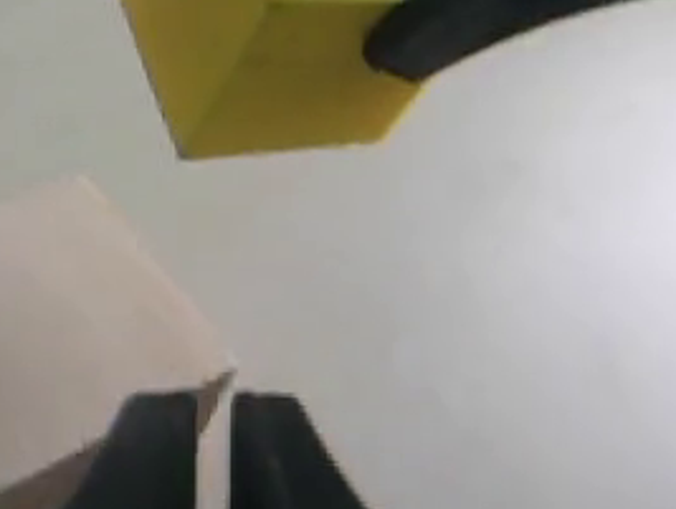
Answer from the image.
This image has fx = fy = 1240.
Of pixel <140, 388> and pixel <545, 355>, which lies nearer to the camera? pixel <140, 388>
please estimate depth for pixel <641, 279>
I need it in centimetres. Leave out the unit. 55.3
Need depth of pixel <26, 355> from the camera. I need it in centimetres. Leave out the unit. 32.9
Find the distance between pixel <550, 74> and the camera. I need it in centimetres. Leave out the unit. 62.8
Taking depth into account, what's the distance between pixel <641, 279> and pixel <130, 153> (centimetres)? Leave out the unit. 22.5
Distance of pixel <130, 153> from the lens (centimetres)? Leave out the unit. 49.9
For this image, determine the depth of pixel <219, 419>. I need it in centimetres. Leave out the unit. 43.2
